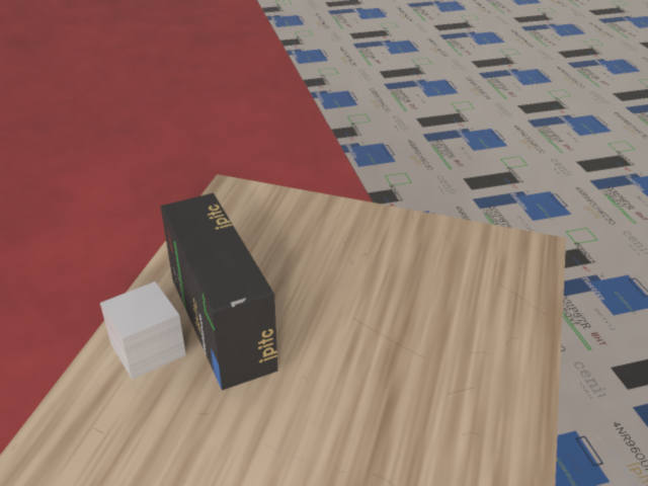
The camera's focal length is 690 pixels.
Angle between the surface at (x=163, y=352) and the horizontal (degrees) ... 90
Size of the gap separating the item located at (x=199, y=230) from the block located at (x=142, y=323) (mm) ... 9
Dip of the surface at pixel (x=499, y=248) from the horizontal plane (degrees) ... 0
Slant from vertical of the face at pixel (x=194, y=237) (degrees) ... 90
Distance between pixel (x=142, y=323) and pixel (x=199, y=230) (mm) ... 53
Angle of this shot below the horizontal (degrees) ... 39
